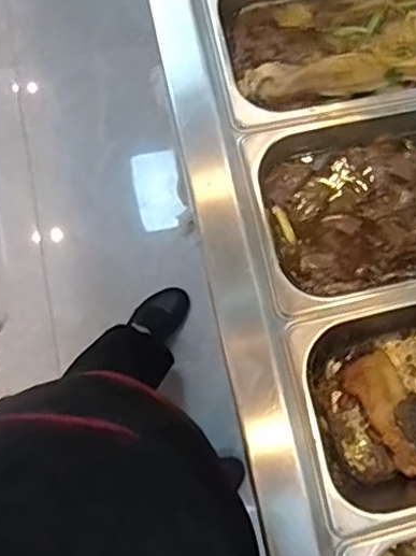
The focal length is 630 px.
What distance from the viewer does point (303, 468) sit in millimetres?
506

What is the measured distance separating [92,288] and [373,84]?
101.8 centimetres

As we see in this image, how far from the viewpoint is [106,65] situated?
158.7 cm

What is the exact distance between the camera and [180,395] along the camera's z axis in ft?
4.69

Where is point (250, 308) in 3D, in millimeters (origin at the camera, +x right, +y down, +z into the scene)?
(37, 24, 523)

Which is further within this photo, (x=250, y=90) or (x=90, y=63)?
(x=90, y=63)

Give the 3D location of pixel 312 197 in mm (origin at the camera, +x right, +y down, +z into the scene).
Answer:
(98, -76, 574)

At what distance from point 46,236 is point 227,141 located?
1.05 metres

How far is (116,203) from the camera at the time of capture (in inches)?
59.91

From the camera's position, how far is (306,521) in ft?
1.63

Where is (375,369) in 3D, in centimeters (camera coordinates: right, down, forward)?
(15.5, 8.3, 56.7)

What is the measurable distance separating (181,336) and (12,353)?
1.203ft

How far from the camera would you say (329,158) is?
0.58 m

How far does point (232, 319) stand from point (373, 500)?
203 mm

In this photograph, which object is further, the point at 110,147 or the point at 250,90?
the point at 110,147

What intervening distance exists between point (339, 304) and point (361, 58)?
0.26 metres

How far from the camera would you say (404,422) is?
550 mm

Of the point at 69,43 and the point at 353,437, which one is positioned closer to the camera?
the point at 353,437

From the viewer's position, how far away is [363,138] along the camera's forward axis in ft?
1.90

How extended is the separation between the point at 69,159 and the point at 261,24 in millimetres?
1007

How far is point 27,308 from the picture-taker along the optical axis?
150.2 centimetres
